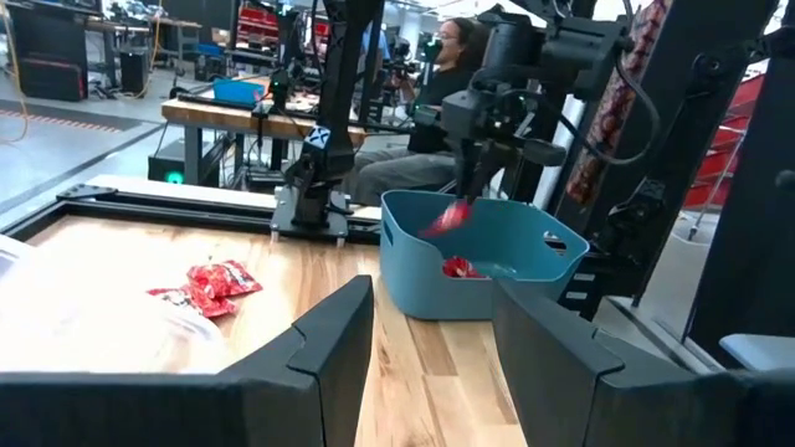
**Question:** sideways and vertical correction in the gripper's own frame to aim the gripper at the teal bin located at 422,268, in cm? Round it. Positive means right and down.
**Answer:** 2, 16

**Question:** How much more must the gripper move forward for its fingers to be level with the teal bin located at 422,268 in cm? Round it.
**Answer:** 34

